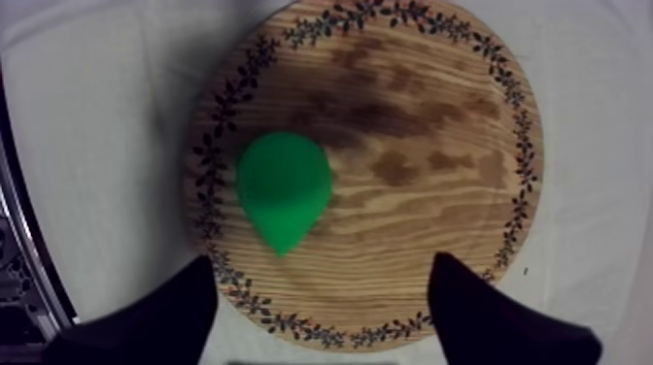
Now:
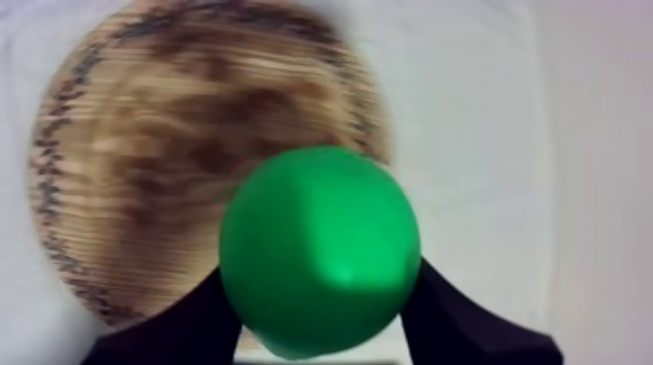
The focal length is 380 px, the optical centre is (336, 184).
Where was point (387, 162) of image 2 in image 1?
[537, 177]
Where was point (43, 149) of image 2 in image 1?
[198, 156]
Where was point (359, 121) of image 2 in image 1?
[519, 140]
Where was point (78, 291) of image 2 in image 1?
[233, 301]
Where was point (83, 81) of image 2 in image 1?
[249, 82]
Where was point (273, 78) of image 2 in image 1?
[452, 92]
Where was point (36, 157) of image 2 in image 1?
[189, 165]
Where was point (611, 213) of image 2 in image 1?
out of view
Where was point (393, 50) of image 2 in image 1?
[550, 71]
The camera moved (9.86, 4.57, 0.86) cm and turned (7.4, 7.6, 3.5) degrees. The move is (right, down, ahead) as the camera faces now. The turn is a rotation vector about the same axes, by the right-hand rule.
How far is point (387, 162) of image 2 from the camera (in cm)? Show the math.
Same point in image 1: (537, 177)
Lens distortion: too large to triangulate
Estimated depth ≈ 32.6 cm
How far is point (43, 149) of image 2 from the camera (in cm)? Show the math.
Same point in image 1: (198, 156)
Lens distortion: too large to triangulate
Estimated depth ≈ 22.6 cm
